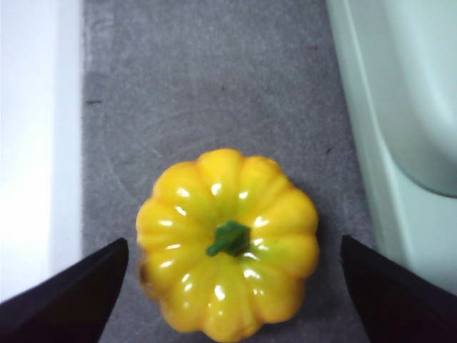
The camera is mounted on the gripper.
Input: In 3D, how far are the fingertips from the pumpkin @ column 228, row 244?
Output: ~0.7 cm.
